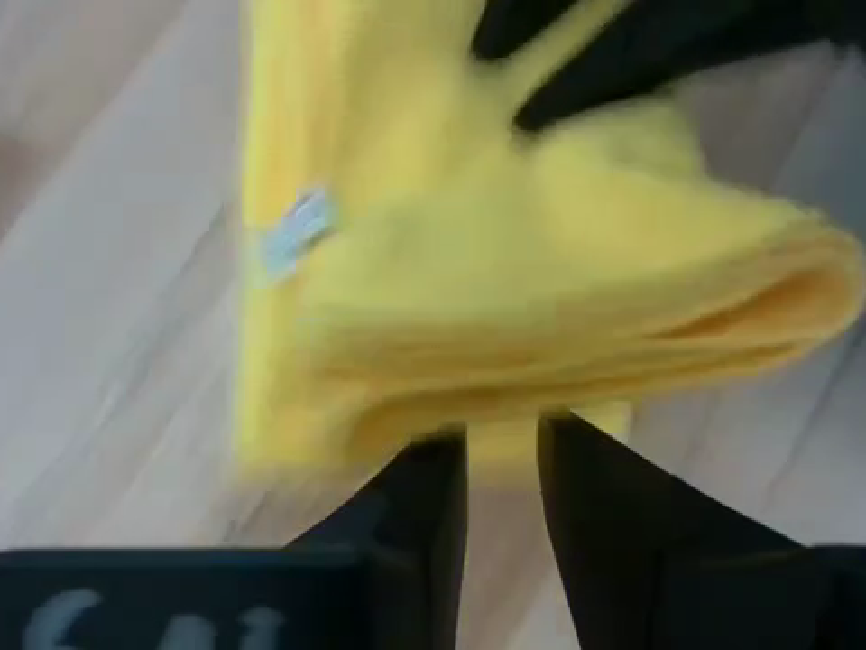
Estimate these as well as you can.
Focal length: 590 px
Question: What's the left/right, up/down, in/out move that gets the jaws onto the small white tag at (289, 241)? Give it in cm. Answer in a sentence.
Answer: The fingertips need to go 4.5 centimetres to the left, 2.9 centimetres up and 3.4 centimetres forward.

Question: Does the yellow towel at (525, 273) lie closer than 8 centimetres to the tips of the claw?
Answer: Yep.

